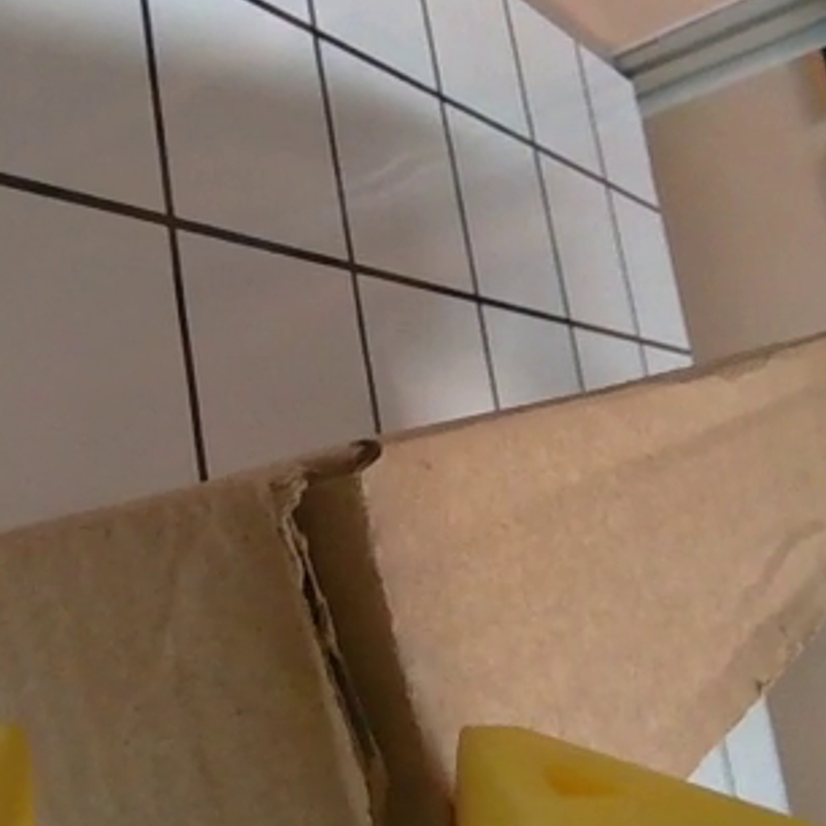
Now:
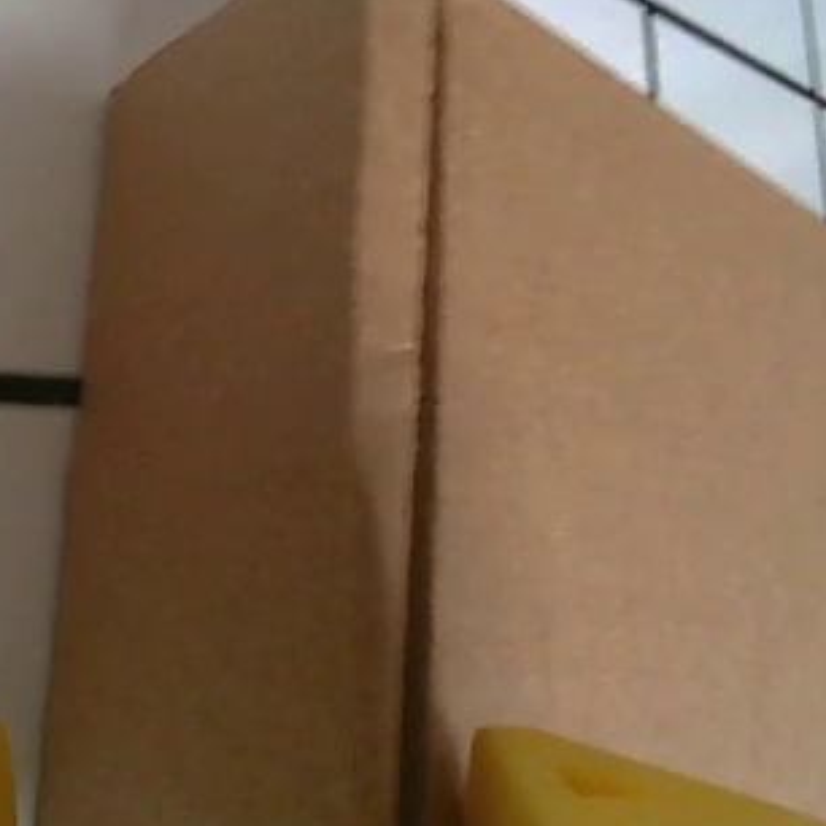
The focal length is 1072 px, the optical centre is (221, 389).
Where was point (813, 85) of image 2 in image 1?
[349, 256]
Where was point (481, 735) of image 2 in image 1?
on the gripper
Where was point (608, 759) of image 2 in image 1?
on the gripper
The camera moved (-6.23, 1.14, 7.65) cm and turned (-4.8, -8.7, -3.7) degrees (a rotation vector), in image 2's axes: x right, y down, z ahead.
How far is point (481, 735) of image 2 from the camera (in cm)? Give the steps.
Match in image 1: it moves with the camera, so can't triangulate
Depth ≈ 8.8 cm
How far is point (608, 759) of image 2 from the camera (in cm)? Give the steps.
Match in image 1: it moves with the camera, so can't triangulate
Depth ≈ 8.2 cm
